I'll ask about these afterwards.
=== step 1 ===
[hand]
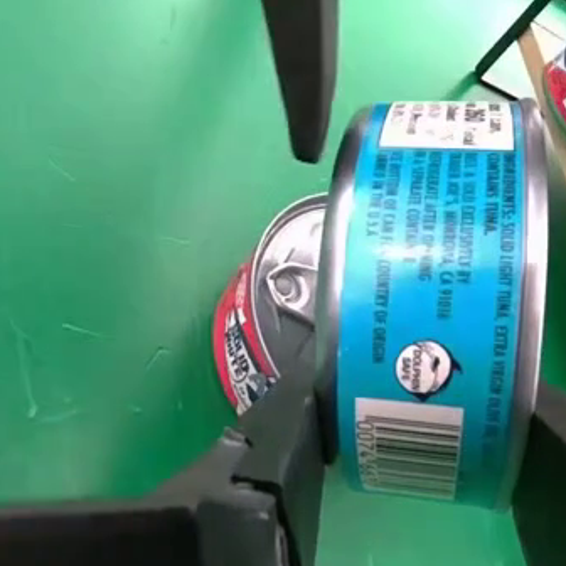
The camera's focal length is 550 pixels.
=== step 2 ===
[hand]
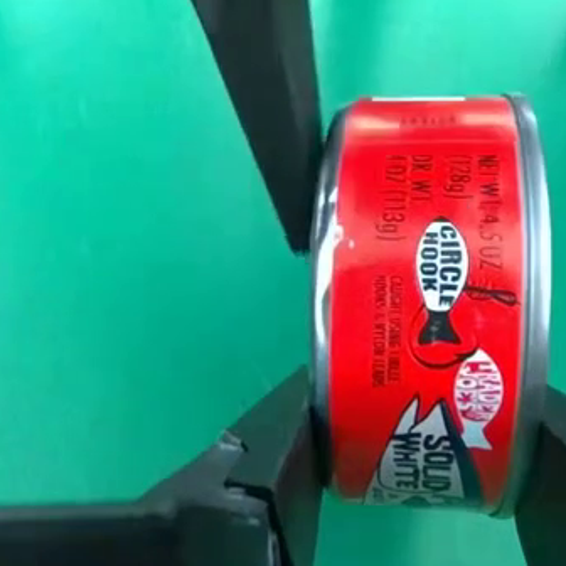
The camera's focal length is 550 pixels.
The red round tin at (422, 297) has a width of 34 mm.
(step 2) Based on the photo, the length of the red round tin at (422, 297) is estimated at 68 mm.
